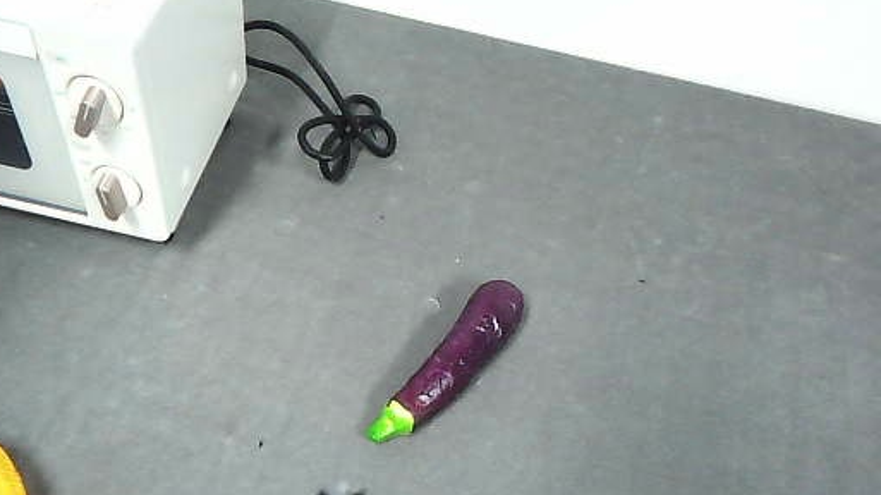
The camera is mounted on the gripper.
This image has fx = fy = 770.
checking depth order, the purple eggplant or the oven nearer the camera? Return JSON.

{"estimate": "oven"}

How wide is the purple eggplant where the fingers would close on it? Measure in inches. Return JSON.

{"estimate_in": 1.3}

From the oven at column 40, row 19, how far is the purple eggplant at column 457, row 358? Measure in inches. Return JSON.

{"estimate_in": 13.3}

